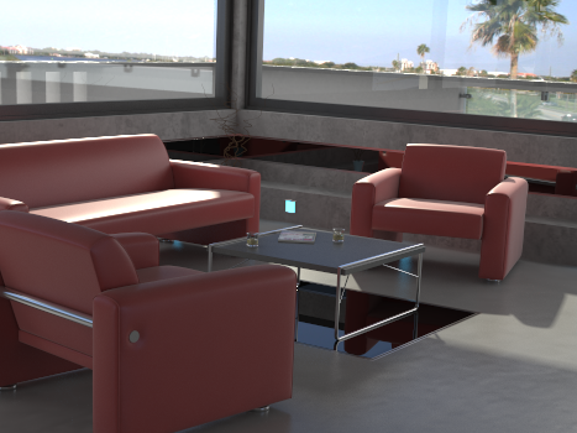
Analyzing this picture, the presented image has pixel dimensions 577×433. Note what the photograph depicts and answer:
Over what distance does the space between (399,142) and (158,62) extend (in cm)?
231

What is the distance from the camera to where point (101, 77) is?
9512 millimetres

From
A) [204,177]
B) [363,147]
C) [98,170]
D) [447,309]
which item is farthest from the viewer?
[363,147]

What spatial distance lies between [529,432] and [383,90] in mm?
5731

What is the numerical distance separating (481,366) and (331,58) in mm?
5186

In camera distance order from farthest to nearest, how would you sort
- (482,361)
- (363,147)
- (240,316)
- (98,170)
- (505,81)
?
1. (363,147)
2. (505,81)
3. (98,170)
4. (482,361)
5. (240,316)

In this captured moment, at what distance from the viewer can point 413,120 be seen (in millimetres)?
9987

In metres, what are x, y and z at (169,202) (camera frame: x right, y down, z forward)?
(-0.83, -0.10, 7.72)

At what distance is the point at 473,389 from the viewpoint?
547 centimetres

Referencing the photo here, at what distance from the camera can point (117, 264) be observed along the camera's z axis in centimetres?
446

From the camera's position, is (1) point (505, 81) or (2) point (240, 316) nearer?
(2) point (240, 316)

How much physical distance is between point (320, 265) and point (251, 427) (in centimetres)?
166

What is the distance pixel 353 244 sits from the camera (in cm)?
697

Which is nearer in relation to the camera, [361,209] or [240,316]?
[240,316]

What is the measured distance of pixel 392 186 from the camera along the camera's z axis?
8.61 meters

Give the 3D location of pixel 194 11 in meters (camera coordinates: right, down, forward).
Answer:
(-0.88, -1.91, 10.44)

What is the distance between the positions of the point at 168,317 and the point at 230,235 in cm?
416

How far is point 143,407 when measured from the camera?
4.42 metres

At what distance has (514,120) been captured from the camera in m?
9.47

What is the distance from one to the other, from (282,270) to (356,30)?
5.73 meters

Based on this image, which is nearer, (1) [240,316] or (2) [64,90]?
(1) [240,316]

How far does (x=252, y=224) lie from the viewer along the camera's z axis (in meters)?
8.54

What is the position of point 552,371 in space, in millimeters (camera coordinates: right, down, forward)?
(1415, 830, 5833)
